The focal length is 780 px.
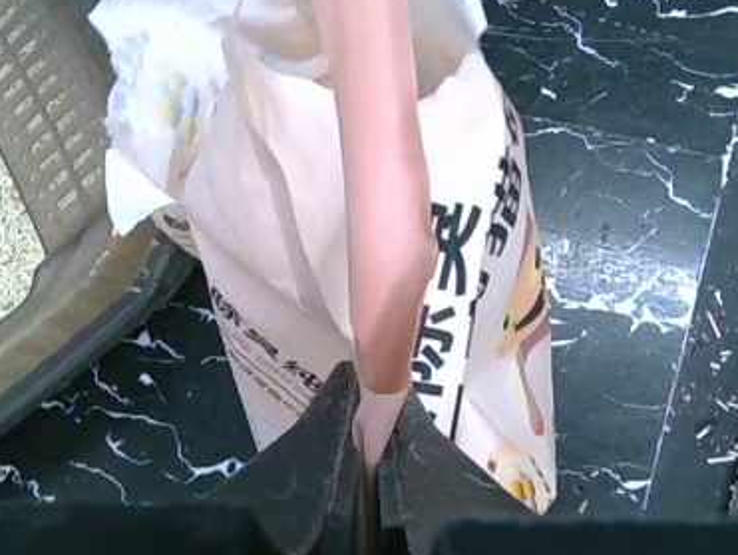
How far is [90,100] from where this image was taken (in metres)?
0.341

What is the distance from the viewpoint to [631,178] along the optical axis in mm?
375

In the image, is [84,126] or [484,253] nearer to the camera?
[484,253]

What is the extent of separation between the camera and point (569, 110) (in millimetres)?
384

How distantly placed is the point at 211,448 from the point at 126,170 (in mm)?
237

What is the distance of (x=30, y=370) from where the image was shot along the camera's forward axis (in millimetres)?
333

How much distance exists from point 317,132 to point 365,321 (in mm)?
53

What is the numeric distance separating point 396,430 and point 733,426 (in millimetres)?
310

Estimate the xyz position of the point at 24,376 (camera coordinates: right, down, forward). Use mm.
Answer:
(-148, 43, 333)

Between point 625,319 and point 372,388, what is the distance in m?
0.285

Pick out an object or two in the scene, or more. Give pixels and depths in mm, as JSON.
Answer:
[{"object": "pink bag", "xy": [315, 176], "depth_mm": 143}]

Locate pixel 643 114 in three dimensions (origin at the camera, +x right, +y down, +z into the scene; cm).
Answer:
(13.4, -8.0, 37.7)

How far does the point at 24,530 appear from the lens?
0.034m

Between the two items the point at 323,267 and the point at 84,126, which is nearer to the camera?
the point at 323,267

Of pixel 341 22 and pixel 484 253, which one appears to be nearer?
pixel 341 22

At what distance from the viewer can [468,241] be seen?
196 millimetres

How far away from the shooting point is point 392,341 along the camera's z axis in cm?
10.4

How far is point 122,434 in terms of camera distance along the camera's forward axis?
41.1 cm
